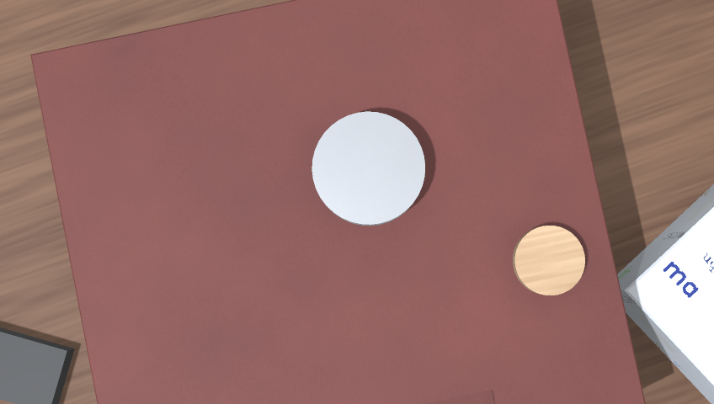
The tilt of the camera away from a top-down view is 3 degrees.
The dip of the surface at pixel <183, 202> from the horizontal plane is 0 degrees.
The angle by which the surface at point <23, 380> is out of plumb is 90 degrees.
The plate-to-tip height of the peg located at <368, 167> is 1.3 cm.
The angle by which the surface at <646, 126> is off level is 0 degrees.
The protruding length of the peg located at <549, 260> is 0.6 cm.
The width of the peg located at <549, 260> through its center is 2.3 cm.
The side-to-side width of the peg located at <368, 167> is 3.7 cm.
